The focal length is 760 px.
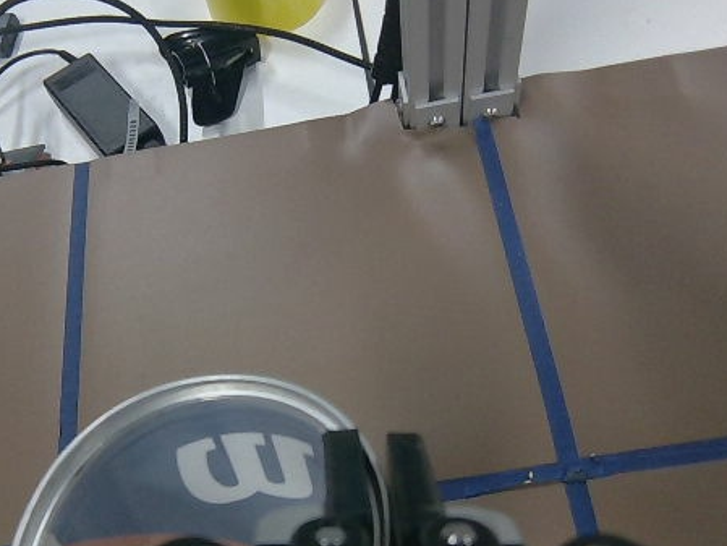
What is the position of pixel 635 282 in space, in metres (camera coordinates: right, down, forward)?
(0.140, 0.005, 0.399)

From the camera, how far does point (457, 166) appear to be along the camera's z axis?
44.6 cm

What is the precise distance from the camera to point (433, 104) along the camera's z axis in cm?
43.8

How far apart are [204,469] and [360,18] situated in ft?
1.66

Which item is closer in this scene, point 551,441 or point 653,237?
point 551,441

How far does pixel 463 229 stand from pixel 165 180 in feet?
0.60

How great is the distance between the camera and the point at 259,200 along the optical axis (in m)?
0.45

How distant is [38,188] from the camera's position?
46.9 cm

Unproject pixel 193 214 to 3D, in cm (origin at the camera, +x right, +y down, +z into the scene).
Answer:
(-10.1, -3.5, 44.7)

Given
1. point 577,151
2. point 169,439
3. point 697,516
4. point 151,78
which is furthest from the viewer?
point 151,78

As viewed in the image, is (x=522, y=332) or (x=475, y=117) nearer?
(x=522, y=332)

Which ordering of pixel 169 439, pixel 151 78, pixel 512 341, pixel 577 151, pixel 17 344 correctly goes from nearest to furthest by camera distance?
pixel 169 439
pixel 512 341
pixel 17 344
pixel 577 151
pixel 151 78

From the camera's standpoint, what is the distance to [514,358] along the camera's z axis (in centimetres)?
38.4

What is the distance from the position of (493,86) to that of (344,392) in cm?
19.3

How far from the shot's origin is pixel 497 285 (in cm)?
40.6

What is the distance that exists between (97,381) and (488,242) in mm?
224

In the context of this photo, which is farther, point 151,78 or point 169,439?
point 151,78

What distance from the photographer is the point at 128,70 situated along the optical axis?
601 millimetres

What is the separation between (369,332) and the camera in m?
0.40

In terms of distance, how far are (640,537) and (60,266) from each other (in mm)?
339

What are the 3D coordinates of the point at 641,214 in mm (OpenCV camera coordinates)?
(150, -31, 419)

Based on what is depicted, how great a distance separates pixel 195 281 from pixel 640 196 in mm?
251

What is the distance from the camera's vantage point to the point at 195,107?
1.867 ft
